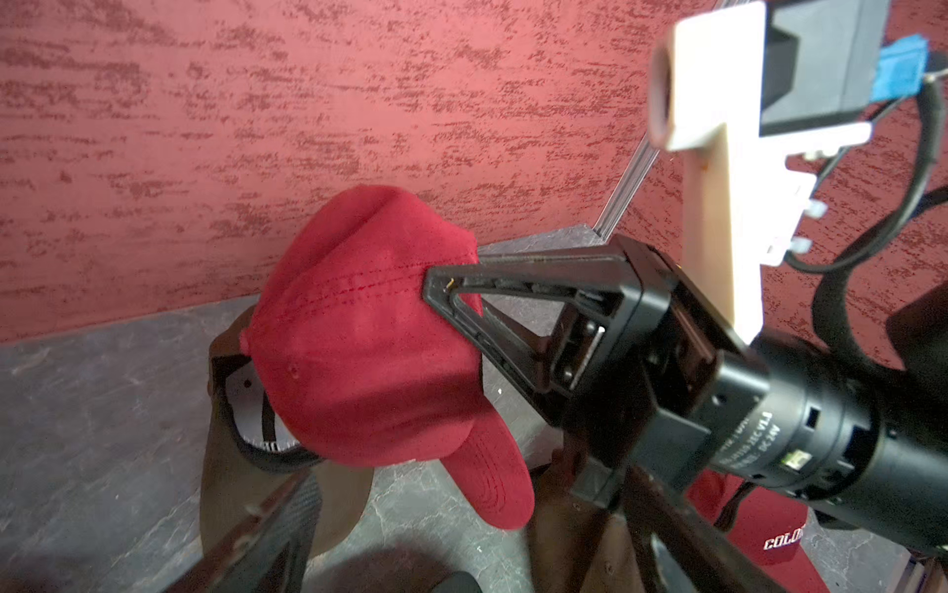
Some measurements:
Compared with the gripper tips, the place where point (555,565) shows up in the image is lower.
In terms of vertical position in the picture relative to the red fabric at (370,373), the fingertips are further down.
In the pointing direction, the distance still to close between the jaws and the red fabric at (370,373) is 2.3 inches.
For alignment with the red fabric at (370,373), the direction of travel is left.
